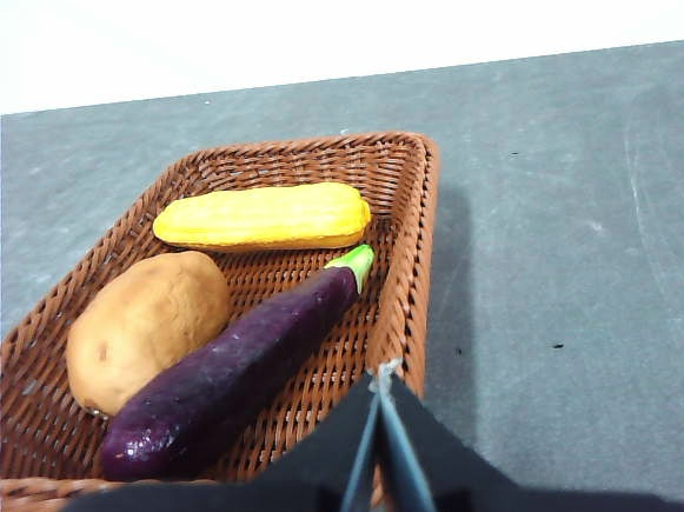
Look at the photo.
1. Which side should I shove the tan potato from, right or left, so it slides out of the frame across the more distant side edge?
left
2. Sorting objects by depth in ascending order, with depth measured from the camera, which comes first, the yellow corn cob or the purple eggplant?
the purple eggplant
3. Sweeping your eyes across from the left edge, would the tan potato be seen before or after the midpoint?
before
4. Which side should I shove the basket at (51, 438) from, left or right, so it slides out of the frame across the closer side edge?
right
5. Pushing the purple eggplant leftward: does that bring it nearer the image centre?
no
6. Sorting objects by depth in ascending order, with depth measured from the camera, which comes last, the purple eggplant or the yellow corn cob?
the yellow corn cob
